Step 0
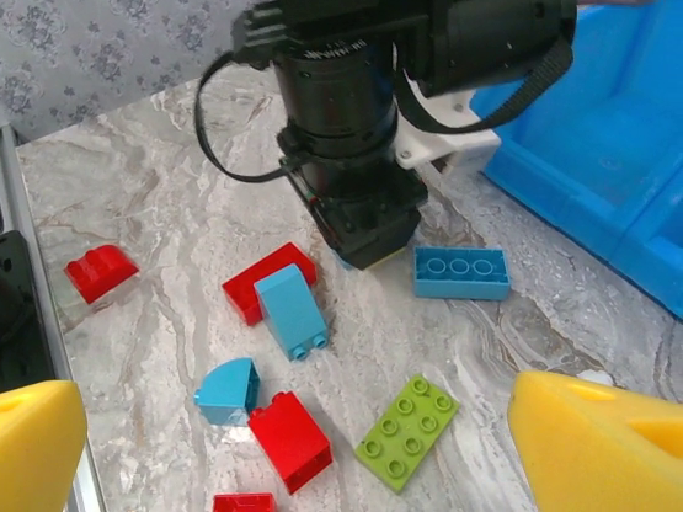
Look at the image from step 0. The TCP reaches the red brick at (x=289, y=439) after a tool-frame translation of 0 cm to the left, 15 cm down and 12 cm forward.
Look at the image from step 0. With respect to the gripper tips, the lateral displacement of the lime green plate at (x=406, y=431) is 7 cm to the right.
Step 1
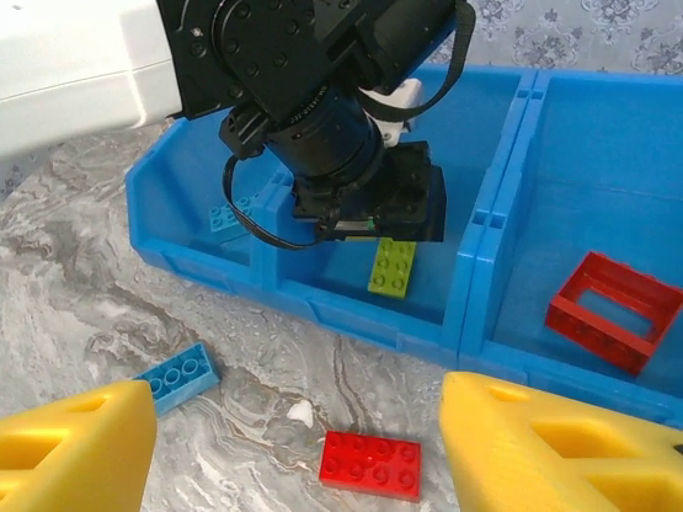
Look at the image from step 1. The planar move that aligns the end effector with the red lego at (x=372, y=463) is 5 cm to the right and 20 cm down.
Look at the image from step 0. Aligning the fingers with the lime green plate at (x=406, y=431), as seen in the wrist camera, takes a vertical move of 16 cm down.
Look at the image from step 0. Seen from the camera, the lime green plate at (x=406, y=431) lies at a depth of 28 cm.
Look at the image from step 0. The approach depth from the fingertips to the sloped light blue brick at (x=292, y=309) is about 19 cm.
